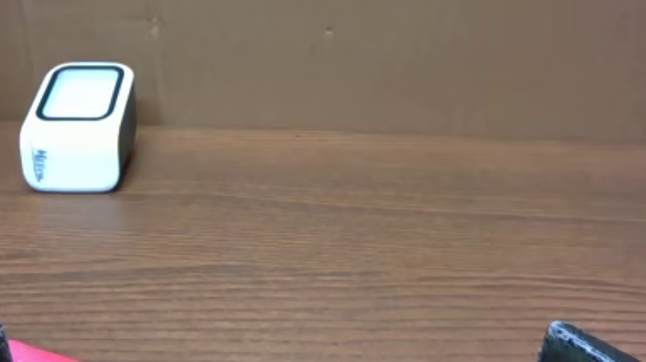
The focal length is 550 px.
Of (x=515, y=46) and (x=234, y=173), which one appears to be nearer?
(x=234, y=173)

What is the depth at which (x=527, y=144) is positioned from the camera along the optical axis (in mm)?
638

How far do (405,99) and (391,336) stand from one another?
332mm

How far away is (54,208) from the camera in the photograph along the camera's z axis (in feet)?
1.522

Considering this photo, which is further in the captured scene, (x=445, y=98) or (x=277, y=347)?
(x=445, y=98)

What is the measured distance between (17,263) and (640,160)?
2.033 ft

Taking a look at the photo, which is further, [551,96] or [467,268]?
[551,96]

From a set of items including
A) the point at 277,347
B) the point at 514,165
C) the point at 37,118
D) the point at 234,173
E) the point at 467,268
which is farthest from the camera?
the point at 514,165

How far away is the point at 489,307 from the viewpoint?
39.2 centimetres

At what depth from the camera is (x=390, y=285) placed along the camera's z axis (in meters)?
0.406

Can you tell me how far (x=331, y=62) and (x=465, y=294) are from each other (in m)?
0.308

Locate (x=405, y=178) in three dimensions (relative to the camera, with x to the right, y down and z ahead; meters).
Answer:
(0.080, -0.003, 0.553)

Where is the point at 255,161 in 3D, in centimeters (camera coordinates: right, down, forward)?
(-7.1, -2.1, 56.8)

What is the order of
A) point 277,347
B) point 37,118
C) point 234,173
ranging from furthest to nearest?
point 234,173 → point 37,118 → point 277,347

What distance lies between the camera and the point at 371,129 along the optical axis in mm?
646

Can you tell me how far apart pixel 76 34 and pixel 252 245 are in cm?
34.4

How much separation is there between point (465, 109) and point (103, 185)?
0.402 m

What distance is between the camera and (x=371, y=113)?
635 millimetres

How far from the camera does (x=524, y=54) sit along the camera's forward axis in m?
0.604

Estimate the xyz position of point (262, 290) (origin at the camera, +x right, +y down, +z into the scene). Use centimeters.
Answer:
(-4.4, 7.8, 39.0)

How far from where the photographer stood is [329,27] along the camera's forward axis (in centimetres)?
58.7

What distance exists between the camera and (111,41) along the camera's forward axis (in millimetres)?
589

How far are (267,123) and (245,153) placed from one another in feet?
0.235
